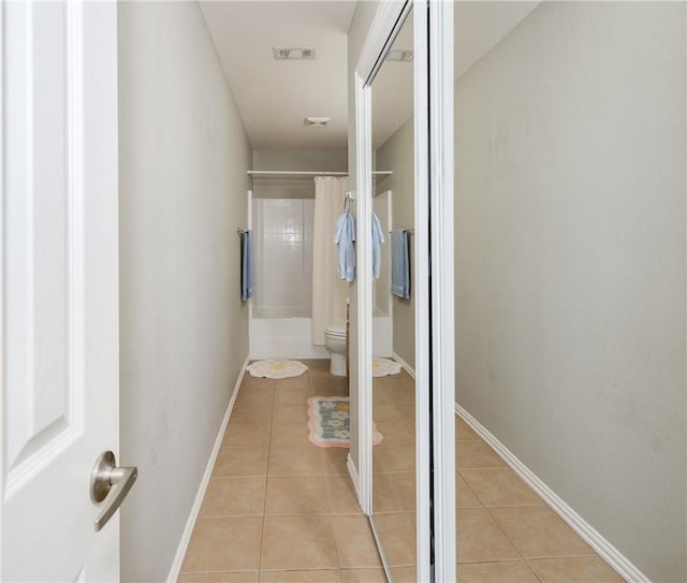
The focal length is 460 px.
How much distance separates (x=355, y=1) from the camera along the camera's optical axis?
7.64ft

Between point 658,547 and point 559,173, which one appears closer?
point 658,547

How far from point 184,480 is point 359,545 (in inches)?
30.2

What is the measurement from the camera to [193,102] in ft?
7.06

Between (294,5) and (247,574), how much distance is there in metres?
2.58

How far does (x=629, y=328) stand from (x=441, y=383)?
0.64 metres

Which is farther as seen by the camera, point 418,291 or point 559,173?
point 418,291

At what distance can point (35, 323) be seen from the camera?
520 millimetres

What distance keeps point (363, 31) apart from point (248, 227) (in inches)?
119

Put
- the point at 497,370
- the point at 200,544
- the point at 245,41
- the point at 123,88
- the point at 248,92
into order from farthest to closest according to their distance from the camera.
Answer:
1. the point at 248,92
2. the point at 245,41
3. the point at 200,544
4. the point at 123,88
5. the point at 497,370

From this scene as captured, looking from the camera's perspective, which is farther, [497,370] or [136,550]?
[136,550]

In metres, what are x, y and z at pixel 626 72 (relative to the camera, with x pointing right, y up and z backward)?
(0.32, 0.25, -0.52)

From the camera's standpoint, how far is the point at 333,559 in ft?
5.93

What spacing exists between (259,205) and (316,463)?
3.84 metres

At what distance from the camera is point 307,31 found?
104 inches

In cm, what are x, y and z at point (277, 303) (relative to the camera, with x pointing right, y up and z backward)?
(-84, -15, -589)

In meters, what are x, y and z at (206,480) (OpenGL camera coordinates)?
(-0.70, -0.97, -2.38)

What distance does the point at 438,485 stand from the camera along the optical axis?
1150 mm

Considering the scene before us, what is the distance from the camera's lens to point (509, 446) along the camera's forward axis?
0.85 meters

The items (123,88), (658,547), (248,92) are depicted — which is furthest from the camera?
(248,92)

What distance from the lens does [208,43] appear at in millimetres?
2588

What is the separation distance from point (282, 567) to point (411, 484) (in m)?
0.70

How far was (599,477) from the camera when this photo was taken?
1.99ft
